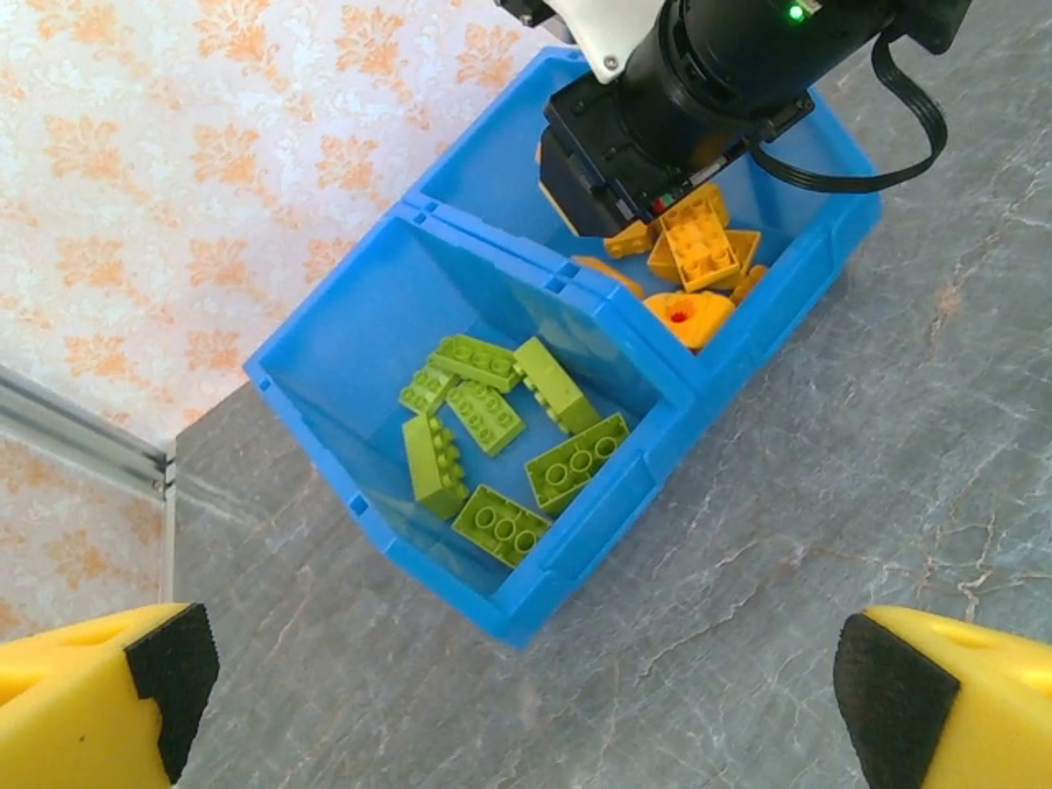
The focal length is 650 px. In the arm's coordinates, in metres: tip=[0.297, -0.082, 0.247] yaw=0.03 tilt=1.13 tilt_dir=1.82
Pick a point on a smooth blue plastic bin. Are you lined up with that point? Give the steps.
Smooth blue plastic bin: pixel (329, 354)
Where the gripper would land if it went straight down: (777, 784)
Error right in the picture ≈ -0.224 m
Error up in the picture ≈ 0.255 m
Picture right, in the arm's axes = (cos(yaw), sin(yaw)) = (cos(0.03), sin(0.03)) = (1.000, 0.030)
Picture up, in the arm's axes = (-sin(yaw), cos(yaw)) = (-0.030, 1.000)
Move = error right × picture right + error up × picture up = -0.224 × (1.000, 0.030) + 0.255 × (-0.030, 1.000) = (-0.232, 0.248) m
Goal = tip + move = (0.297, -0.082) + (-0.232, 0.248) = (0.065, 0.166) m
Length of the move = √((-0.232)² + 0.248²) = 0.340 m
Lined up (within 0.02 m)? 0.340 ≥ 0.02, so no
